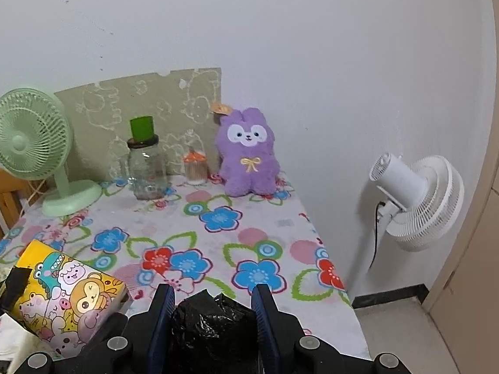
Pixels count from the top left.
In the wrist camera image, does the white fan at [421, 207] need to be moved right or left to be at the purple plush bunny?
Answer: Left
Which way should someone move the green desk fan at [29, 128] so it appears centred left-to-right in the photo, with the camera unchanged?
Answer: Right
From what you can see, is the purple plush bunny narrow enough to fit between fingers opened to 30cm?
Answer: Yes
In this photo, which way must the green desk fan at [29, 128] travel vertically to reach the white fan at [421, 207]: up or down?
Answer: Down
